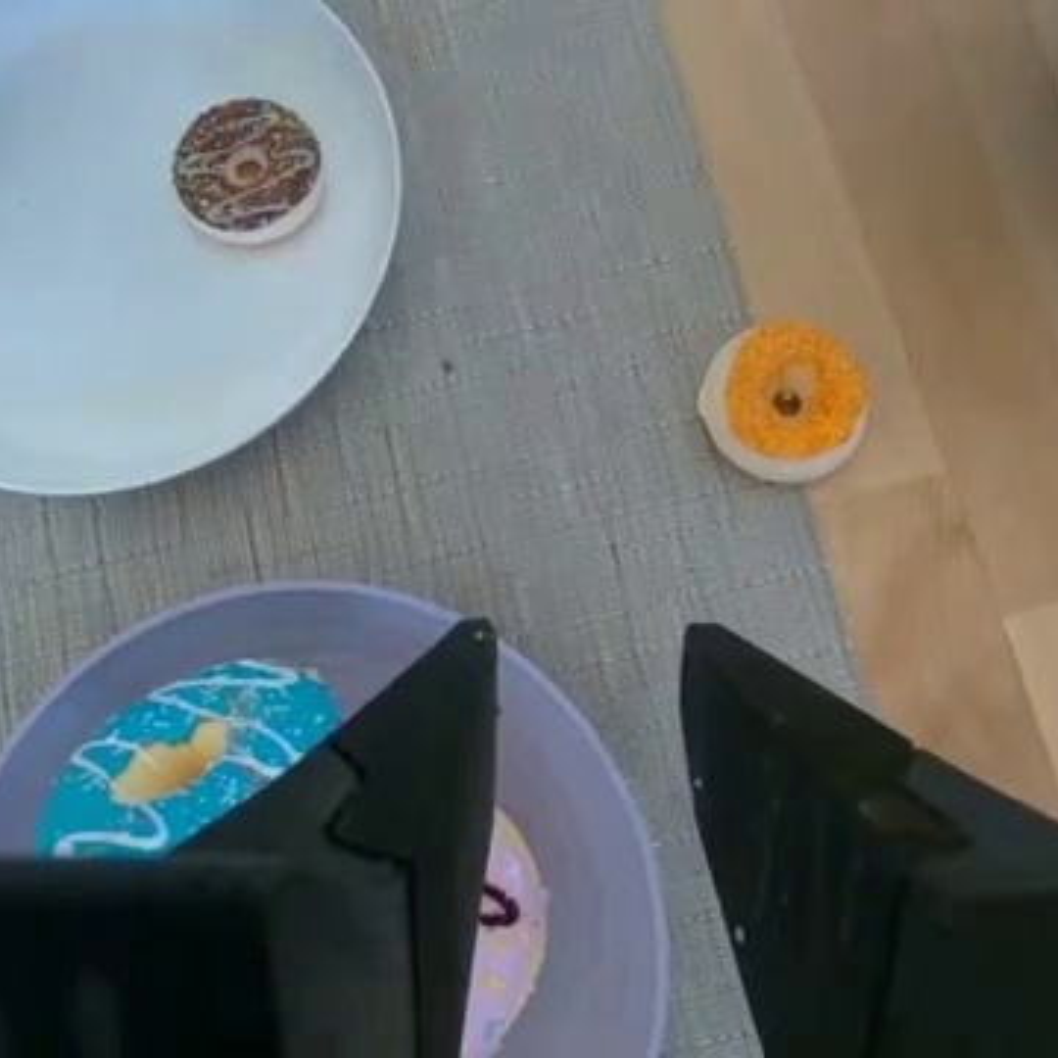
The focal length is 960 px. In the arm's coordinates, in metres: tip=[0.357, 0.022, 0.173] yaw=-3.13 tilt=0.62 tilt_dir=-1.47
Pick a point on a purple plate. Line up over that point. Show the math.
Purple plate: pixel (345, 630)
Going straight down, the gripper lands at: (585, 750)
Offset right in the image: about -0.071 m
Offset up in the image: about 0.035 m
Image right, in the arm's axes = (cos(yaw), sin(yaw)) = (cos(-3.13), sin(-3.13)) = (-1.000, -0.012)
Image up, in the arm's axes = (-sin(yaw), cos(yaw)) = (0.012, -1.000)
Move = offset right * image right + offset up * image up = -0.071 * (-1.000, -0.012) + 0.035 * (0.012, -1.000) = (0.071, -0.034) m
Target = tip + move = (0.357, 0.022) + (0.071, -0.034) = (0.428, -0.012) m
Distance to move = sqrt(0.071^2 + (-0.034)^2) = 0.079 m
Lined up before the move (within 0.02 m)? 0.079 >= 0.02, so no
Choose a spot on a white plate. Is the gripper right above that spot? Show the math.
White plate: pixel (72, 348)
Going straight down, the gripper lands at: (585, 750)
Offset right in the image: about -0.170 m
Offset up in the image: about 0.133 m
Image right, in the arm's axes = (cos(yaw), sin(yaw)) = (cos(-3.13), sin(-3.13)) = (-1.000, -0.012)
Image up, in the arm's axes = (-sin(yaw), cos(yaw)) = (0.012, -1.000)
Move = offset right * image right + offset up * image up = -0.170 * (-1.000, -0.012) + 0.133 * (0.012, -1.000) = (0.172, -0.131) m
Target = tip + move = (0.357, 0.022) + (0.172, -0.131) = (0.529, -0.109) m
Distance to move = sqrt(0.172^2 + (-0.131)^2) = 0.216 m
Lined up (within 0.02 m)? 0.216 >= 0.02, so no
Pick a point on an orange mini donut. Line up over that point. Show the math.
Orange mini donut: pixel (783, 401)
Going straight down, the gripper lands at: (585, 750)
Offset right in the image: about 0.063 m
Offset up in the image: about 0.104 m
Image right, in the arm's axes = (cos(yaw), sin(yaw)) = (cos(-3.13), sin(-3.13)) = (-1.000, -0.012)
Image up, in the arm's axes = (-sin(yaw), cos(yaw)) = (0.012, -1.000)
Move = offset right * image right + offset up * image up = 0.063 * (-1.000, -0.012) + 0.104 * (0.012, -1.000) = (-0.062, -0.105) m
Target = tip + move = (0.357, 0.022) + (-0.062, -0.105) = (0.295, -0.083) m
Distance to move = sqrt((-0.062)^2 + (-0.105)^2) = 0.122 m
Lined up before the move (within 0.02 m)? 0.122 >= 0.02, so no
